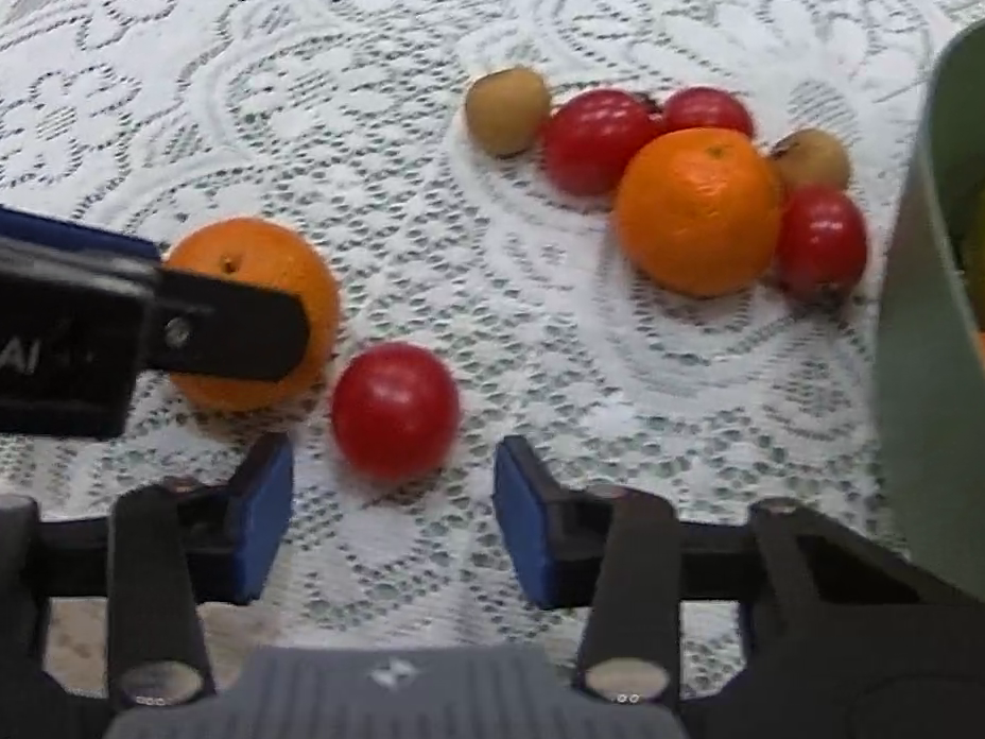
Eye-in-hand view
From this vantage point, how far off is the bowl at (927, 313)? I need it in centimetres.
12.1
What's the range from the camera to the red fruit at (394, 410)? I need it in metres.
0.171
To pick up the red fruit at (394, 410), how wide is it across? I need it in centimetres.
3.0
